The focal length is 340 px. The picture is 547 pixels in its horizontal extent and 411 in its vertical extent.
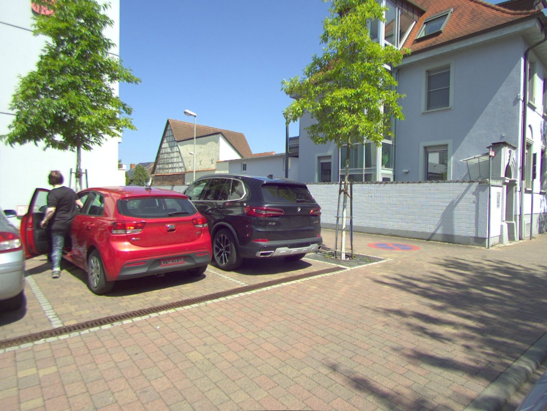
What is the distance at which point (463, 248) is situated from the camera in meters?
9.21

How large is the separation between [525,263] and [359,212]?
249 inches

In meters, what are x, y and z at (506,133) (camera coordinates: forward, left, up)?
(11.87, -8.36, 2.47)

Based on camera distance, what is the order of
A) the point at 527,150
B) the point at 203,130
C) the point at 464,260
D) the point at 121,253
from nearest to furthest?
the point at 121,253 < the point at 464,260 < the point at 527,150 < the point at 203,130

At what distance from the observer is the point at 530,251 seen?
9206mm

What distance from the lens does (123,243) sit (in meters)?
4.58

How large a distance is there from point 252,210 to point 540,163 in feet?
45.2

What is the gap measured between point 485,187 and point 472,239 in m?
1.58

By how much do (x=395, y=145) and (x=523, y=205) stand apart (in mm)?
5434

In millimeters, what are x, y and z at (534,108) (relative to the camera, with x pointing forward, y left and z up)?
(12638, -10001, 3562)

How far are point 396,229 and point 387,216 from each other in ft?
1.88

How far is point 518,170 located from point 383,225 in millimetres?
4963

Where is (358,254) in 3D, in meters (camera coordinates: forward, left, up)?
(8.10, -2.05, -1.14)

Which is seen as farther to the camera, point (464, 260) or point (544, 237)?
point (544, 237)

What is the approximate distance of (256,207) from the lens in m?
5.76

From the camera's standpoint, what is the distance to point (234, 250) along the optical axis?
20.0 feet

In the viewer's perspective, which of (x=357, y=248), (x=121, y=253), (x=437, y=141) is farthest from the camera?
(x=437, y=141)

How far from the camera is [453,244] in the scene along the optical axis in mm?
9772

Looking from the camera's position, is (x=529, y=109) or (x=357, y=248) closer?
(x=357, y=248)

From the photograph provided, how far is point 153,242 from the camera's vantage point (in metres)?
4.83

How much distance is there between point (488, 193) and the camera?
994cm

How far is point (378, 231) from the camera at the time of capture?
12.7 meters

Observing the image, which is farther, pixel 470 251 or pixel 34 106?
pixel 470 251
